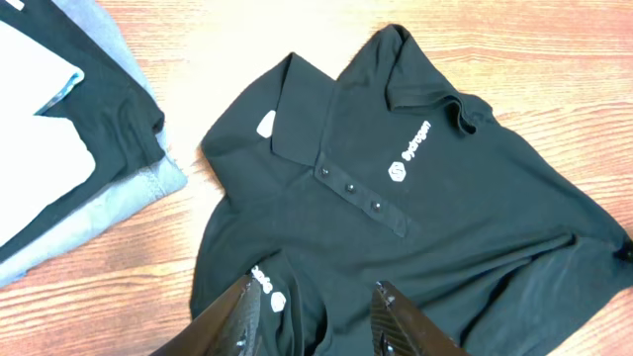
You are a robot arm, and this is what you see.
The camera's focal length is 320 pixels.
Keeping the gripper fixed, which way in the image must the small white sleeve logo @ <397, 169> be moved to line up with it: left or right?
left
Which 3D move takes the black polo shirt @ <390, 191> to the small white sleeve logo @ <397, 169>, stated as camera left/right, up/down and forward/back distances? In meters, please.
right 0.009, then up 0.026, then forward 0.004
